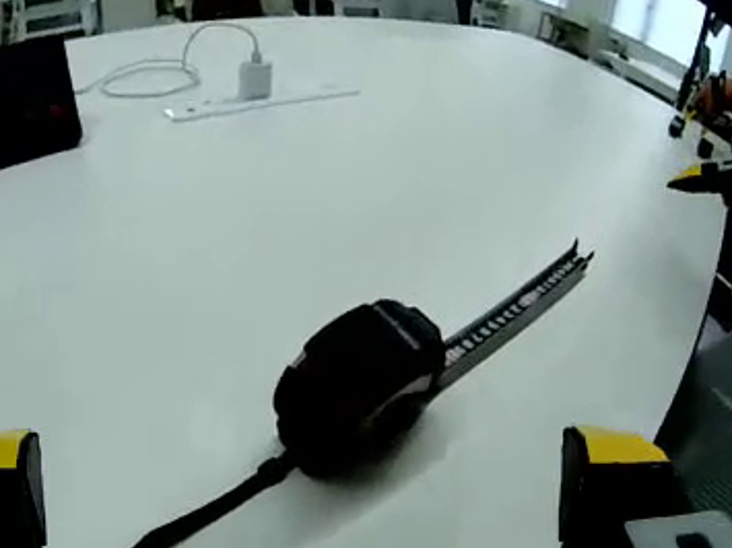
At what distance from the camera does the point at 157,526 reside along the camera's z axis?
17.5 centimetres

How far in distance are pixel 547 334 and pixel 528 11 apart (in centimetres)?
600.2

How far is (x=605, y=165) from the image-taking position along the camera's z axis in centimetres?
63.3

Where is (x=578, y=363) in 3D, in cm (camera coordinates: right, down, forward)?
(16.6, 7.3, 31.0)

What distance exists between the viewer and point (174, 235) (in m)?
0.332

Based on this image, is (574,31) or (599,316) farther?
(574,31)

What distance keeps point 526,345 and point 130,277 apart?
0.299 metres

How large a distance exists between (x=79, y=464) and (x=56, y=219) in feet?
0.762

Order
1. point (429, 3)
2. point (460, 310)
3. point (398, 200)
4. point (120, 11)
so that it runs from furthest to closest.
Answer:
point (120, 11) → point (429, 3) → point (398, 200) → point (460, 310)

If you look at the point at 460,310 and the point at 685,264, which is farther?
the point at 685,264

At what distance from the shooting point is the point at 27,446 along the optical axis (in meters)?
0.076

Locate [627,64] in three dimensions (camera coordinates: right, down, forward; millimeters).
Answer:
(2169, -1584, 2779)

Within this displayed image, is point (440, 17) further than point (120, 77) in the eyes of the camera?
Yes

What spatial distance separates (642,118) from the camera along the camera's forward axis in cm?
101.5

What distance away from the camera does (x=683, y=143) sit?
3.058ft

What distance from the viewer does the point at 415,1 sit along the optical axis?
57.62 inches

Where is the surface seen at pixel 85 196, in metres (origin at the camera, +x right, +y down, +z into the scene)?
(-0.261, -0.067, 0.345)

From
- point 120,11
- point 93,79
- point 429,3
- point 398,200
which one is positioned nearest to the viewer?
point 398,200

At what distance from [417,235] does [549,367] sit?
0.165 m

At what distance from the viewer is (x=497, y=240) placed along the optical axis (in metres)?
0.411

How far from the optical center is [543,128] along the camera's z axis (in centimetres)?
70.6

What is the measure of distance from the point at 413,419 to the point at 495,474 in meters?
0.062

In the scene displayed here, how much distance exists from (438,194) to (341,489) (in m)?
0.322
